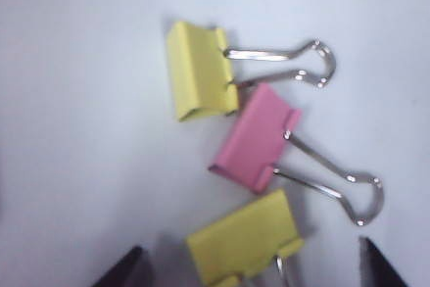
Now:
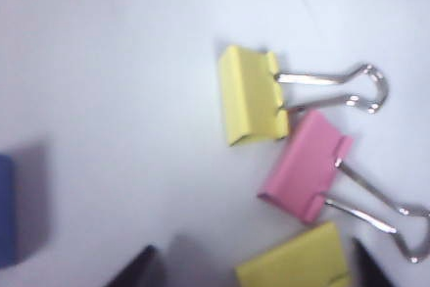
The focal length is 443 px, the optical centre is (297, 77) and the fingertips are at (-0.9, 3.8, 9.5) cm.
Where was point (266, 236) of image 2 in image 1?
[217, 206]
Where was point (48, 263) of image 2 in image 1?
out of view
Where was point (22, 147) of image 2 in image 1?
out of view
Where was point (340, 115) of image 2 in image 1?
[289, 89]
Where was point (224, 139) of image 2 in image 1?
[174, 114]
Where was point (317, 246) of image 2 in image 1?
[267, 213]
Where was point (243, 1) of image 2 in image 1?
out of view
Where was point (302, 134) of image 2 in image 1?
[251, 108]
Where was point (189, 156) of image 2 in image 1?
[138, 131]
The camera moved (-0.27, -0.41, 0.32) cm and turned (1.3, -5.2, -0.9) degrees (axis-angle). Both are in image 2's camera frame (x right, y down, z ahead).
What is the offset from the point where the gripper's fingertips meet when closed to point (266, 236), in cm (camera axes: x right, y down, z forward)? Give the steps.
Match in image 1: (217, 206)
Lens distortion: small
Corrected for the turn = (217, 206) rotated by (-1.3, 5.2, 0.9) degrees = (255, 214)
Disparity in y = 214 − 236 = -22 px
Pixels from centre = 214 − 77 = 137 px
Depth = (focal length × move down − pixels from centre × move ahead) ÷ disparity = (443 × (-0.41) − 137 × 0.32) ÷ (-22) = (-181.63 − 43.84) ÷ (-22) = -225.47 ÷ (-22) = 10.2 cm
Right of the camera = (x − centre x) × depth ÷ focal length = (266 − 297) × 10.2 ÷ 443 = -0.7 cm
Down from the camera = (y − centre y) × depth ÷ focal length = (236 − 77) × 10.2 ÷ 443 = 3.7 cm
Offset = (right, down, depth) − fingertips = (-0.7, 3.7, 10.2) − (-0.9, 3.8, 9.5) = (0.2, -0.1, 0.7) cm
Between the fingers? maybe
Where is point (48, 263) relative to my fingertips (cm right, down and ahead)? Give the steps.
Match in image 1: out of view, so can't triangulate
Estimated depth ≈ 9.8 cm
Right of the camera = (x − centre x) × depth ÷ focal length = (48 − 297) × 9.8 ÷ 443 = -5.5 cm
Down from the camera = (y − centre y) × depth ÷ focal length = (263 − 77) × 9.8 ÷ 443 = 4.1 cm
Offset = (right, down, depth) − fingertips = (-5.5, 4.1, 9.8) − (-0.9, 3.8, 9.5) = (-4.6, 0.3, 0.3) cm
Between the fingers? maybe
